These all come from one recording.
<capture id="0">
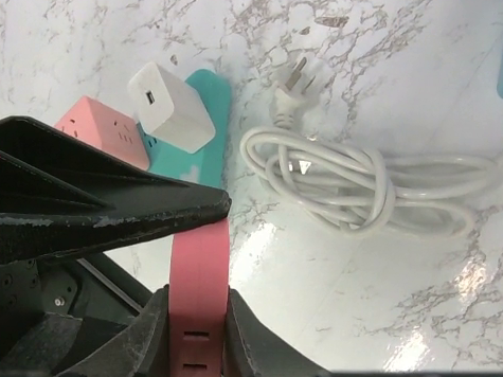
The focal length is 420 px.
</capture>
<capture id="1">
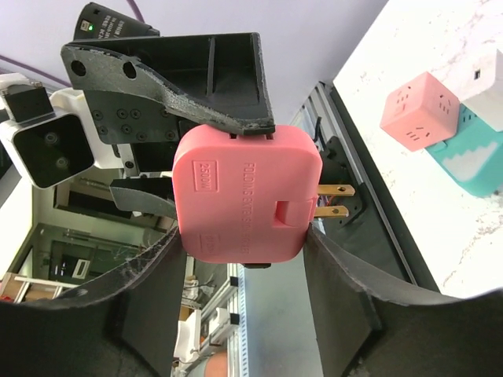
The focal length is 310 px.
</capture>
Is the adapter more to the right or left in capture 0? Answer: left
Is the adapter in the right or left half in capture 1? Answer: right
